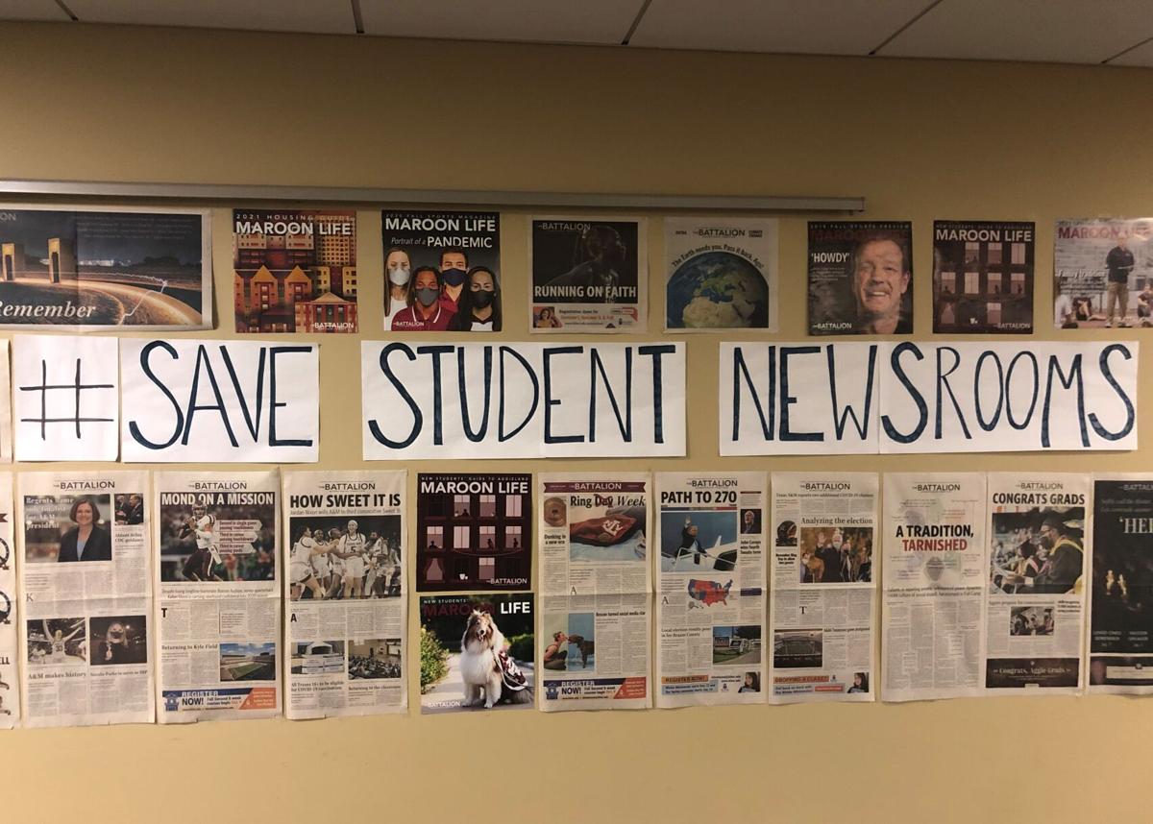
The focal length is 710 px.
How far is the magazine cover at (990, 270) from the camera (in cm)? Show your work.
Endpoints: (983, 221), (983, 334)
Physical size ≈ 23.1 cm
Size in pixels = 334 - 221 = 113 px
Distance = focal length × physical size / size in pixels = 710 × 23.1 / 113 = 145.1 cm
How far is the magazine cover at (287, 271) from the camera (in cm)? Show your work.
Endpoints: (233, 271), (357, 271)
Physical size ≈ 23.3 cm
Size in pixels = 357 - 233 = 124 px
Distance = focal length × physical size / size in pixels = 710 × 23.3 / 124 = 133.4 cm
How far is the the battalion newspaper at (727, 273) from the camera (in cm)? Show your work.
Endpoints: (722, 216), (721, 330)
Physical size ≈ 22.7 cm
Size in pixels = √((722 - 721)² + (330 - 216)²) = 114 px
Distance = focal length × physical size / size in pixels = 710 × 22.7 / 114 = 141.4 cm
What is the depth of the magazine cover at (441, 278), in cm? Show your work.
Endpoints: (441, 210), (441, 332)
Physical size ≈ 23.3 cm
Size in pixels = 332 - 210 = 122 px
Distance = focal length × physical size / size in pixels = 710 × 23.3 / 122 = 135.6 cm
